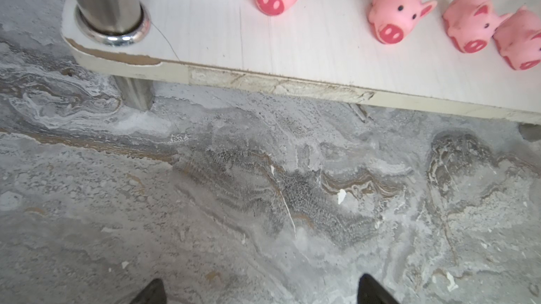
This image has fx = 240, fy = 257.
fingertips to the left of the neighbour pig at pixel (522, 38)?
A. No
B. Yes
B. Yes
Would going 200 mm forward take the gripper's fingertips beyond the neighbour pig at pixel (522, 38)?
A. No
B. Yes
B. Yes
